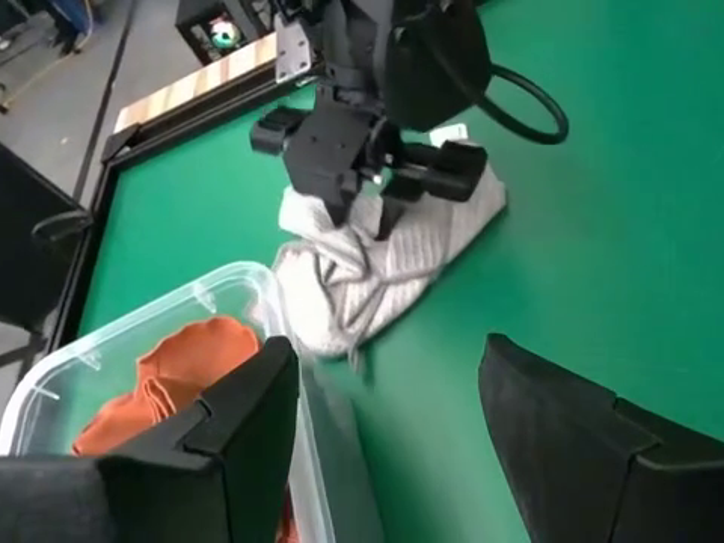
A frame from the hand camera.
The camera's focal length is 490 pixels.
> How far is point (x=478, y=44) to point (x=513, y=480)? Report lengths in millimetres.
221 millimetres
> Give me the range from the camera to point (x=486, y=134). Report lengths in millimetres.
475 millimetres
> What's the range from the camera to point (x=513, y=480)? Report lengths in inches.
3.5 inches
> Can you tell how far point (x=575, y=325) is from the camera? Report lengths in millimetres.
345 millimetres
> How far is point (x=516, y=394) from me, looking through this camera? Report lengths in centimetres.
8.8 centimetres
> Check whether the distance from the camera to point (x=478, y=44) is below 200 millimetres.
no
